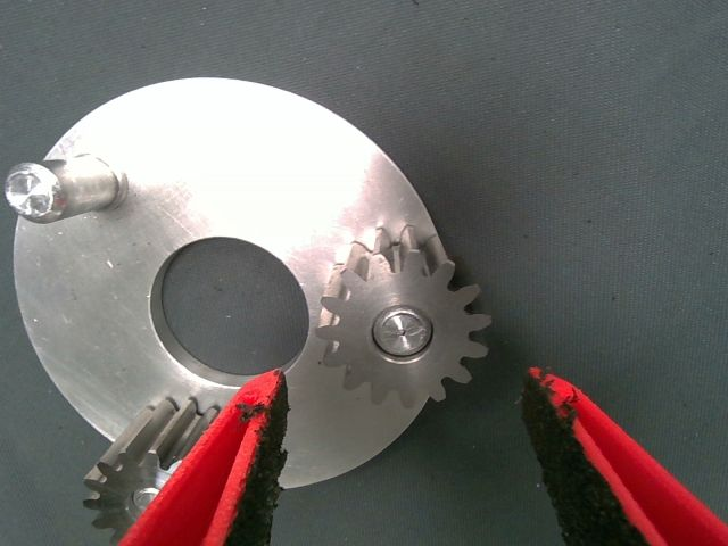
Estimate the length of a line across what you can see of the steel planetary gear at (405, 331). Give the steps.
Actual size ≈ 3.9 cm
Edges: (348, 260), (443, 379)
Size in pixels = √((443 - 348)² + (379 - 260)²) = 152 px
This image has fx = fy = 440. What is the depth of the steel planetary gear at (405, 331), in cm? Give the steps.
Distance from the camera = focal length · actual size / size in pixels = 440 · 3.9 / 152 = 11.3 cm
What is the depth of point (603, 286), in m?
0.134
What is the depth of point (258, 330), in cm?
14.3
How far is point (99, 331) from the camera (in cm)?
14.0
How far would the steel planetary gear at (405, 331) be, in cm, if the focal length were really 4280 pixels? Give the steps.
Distance from the camera = focal length · actual size / size in pixels = 4280 · 3.9 / 152 = 109.8 cm
